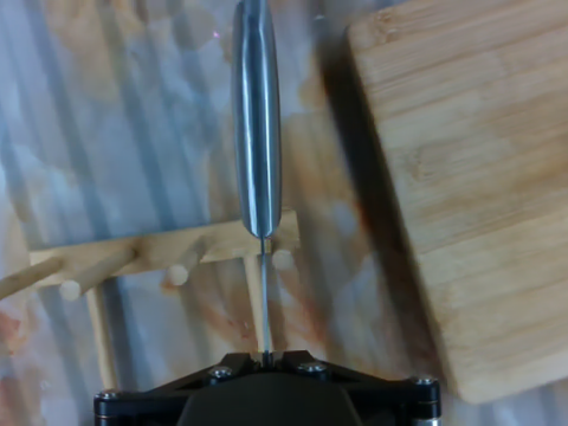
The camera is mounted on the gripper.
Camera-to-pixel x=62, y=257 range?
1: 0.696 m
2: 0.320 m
2: 0.320 m
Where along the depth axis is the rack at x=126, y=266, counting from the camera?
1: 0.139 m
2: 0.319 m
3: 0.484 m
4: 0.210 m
2: 0.319 m
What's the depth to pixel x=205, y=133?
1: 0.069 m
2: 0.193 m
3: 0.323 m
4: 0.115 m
3: 0.323 m
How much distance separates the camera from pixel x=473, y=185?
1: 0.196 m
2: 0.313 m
2: 0.313 m
